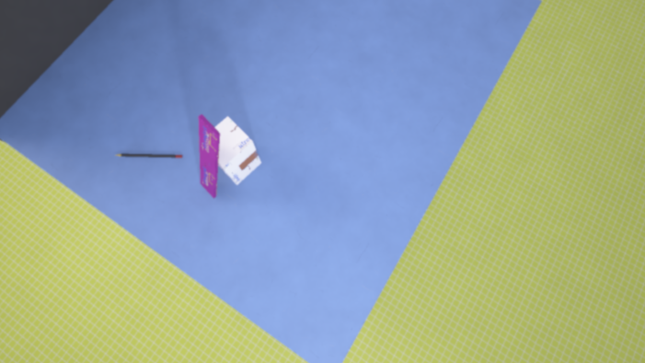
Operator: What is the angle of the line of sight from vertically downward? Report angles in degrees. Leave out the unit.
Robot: 13
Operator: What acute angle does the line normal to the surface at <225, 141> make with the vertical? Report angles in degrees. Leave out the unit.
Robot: 0
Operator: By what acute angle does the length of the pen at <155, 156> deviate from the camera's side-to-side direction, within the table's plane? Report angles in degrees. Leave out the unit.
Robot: 1
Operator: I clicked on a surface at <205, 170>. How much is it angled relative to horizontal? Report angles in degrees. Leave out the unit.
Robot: 72
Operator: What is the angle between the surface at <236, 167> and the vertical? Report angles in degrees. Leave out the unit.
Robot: 0
